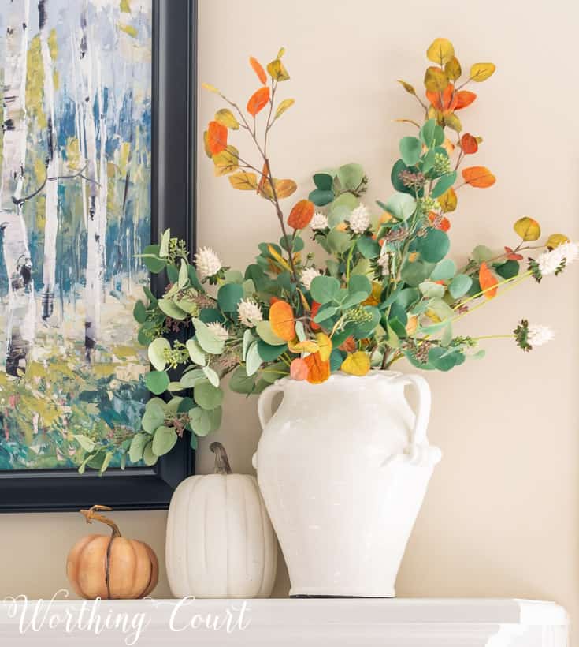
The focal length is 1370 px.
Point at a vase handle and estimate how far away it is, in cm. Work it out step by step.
Position in the image: (421, 424)
Opposite edges: (416, 375), (421, 464)
Size in the image = √((421 − 416)² + (464 − 375)²) = 89 px
True size ≈ 12.1 cm
Distance = focal length × true size / size in the image = 1370 × 12.1 / 89 = 186.3 cm
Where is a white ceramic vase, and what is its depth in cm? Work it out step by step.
Position in the image: (345, 478)
Opposite edges: (337, 595), (351, 375)
Size in the image = √((351 − 337)² + (595 − 375)²) = 220 px
True size ≈ 29.7 cm
Distance = focal length × true size / size in the image = 1370 × 29.7 / 220 = 184.9 cm
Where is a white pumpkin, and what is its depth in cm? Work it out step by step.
Position in the image: (220, 536)
Opposite edges: (213, 443), (225, 597)
Size in the image = √((225 − 213)² + (597 − 443)²) = 154 px
True size ≈ 21.8 cm
Distance = focal length × true size / size in the image = 1370 × 21.8 / 154 = 193.9 cm
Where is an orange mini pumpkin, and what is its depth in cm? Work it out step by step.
Position in the image: (111, 563)
Opposite edges: (75, 544), (154, 587)
Size in the image = √((154 − 75)² + (587 − 544)²) = 90 px
True size ≈ 12.6 cm
Distance = focal length × true size / size in the image = 1370 × 12.6 / 90 = 191.8 cm
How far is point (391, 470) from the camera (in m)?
1.838
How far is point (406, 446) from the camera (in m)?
1.858
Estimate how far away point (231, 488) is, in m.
1.952
